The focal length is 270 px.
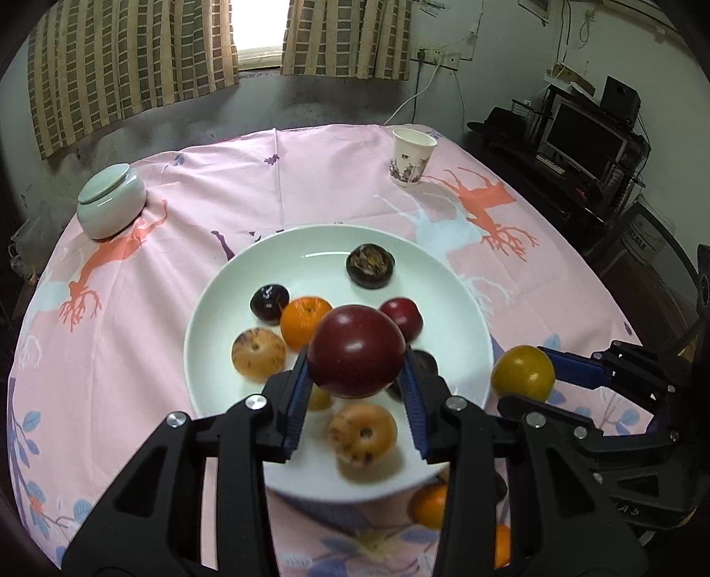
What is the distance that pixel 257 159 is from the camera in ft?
1.451

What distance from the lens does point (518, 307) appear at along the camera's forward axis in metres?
0.273

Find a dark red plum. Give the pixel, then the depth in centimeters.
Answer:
(356,351), 9.7 centimeters

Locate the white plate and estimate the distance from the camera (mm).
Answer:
(448,284), 257 mm

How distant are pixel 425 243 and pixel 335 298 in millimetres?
142

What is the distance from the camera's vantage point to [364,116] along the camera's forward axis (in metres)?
0.991

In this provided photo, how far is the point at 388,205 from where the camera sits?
0.379 metres

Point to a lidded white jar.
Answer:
(111,207)

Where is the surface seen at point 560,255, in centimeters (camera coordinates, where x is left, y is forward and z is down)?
(-31.8, 33.2, -4.1)

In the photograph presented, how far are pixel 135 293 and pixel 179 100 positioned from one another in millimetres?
755

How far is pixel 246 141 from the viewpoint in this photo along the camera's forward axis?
1.613 ft

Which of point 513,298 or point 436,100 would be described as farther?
point 436,100

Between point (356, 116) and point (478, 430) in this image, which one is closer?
point (478, 430)

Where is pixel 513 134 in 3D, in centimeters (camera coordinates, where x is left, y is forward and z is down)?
(-70.8, 93.7, -65.6)

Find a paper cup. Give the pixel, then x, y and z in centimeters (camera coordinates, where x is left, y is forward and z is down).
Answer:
(411, 158), at (-8.6, 38.0, -18.8)

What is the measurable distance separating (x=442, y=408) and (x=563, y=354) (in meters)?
0.110

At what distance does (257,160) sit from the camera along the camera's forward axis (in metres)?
0.440

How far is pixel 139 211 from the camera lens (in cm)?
33.5

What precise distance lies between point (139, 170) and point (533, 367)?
708mm

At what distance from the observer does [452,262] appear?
313 mm
